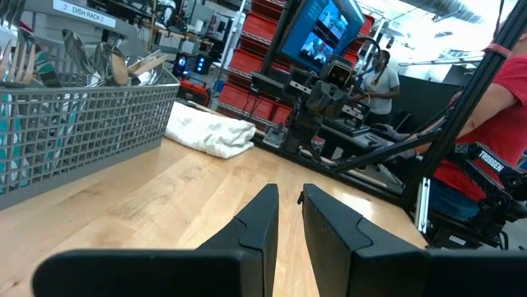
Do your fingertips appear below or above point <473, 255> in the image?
Above.

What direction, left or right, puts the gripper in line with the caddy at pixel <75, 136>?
Left.

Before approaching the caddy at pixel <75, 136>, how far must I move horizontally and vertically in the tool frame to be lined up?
Left by 24.3 cm; down by 3.8 cm.

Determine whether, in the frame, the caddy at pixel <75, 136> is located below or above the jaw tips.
Above.

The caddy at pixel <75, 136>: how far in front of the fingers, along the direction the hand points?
21.2 cm.

